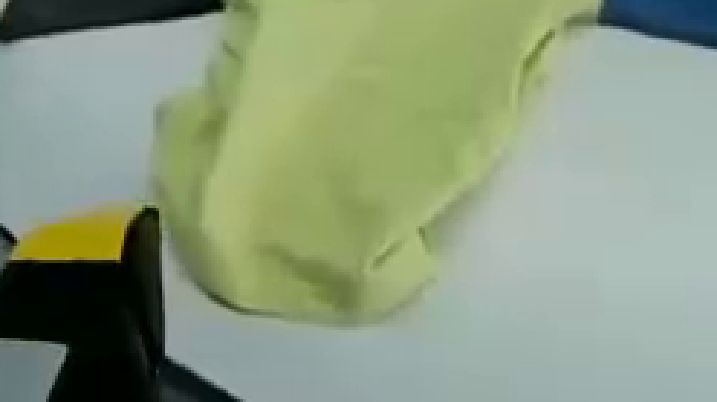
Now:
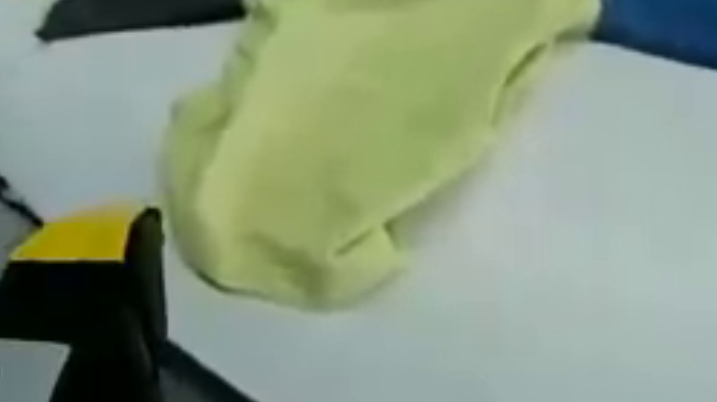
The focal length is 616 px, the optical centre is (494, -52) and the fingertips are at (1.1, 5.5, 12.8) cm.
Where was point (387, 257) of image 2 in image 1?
[421, 265]
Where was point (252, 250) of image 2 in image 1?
[269, 264]
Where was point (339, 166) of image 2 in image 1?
[352, 168]
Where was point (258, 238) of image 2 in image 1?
[273, 251]
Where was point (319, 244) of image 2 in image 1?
[347, 255]
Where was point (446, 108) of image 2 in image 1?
[461, 101]
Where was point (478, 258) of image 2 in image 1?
[498, 256]
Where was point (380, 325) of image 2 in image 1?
[409, 335]
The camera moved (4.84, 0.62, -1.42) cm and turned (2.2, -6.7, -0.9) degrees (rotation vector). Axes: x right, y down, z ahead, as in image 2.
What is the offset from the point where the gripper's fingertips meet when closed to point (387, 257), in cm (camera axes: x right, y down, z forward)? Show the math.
In image 1: (421, 265)
Lens distortion: noticeable, but triangulation still works here
Corrected for the turn = (421, 265) rotated by (-2.2, 6.7, 0.9) degrees = (487, 292)
Disparity in x = 487 - 387 = 100 px
Pixels from centre = 487 - 494 = -7 px
Depth = (focal length * move right - pixels from centre * move ahead) / disparity = (616 * 4.84 - (-7) * (-1.42)) / 100 = (2981.44 - 9.94) / 100 = 2971.5 / 100 = 29.7 cm
Right of the camera ≈ -5.7 cm
Down from the camera ≈ 16.6 cm
From the fingertips = (right, down, depth) - fingertips = (-5.7, 16.6, 29.7) - (1.1, 5.5, 12.8) = (-6.8, 11.1, 16.9) cm
Between the fingers? no
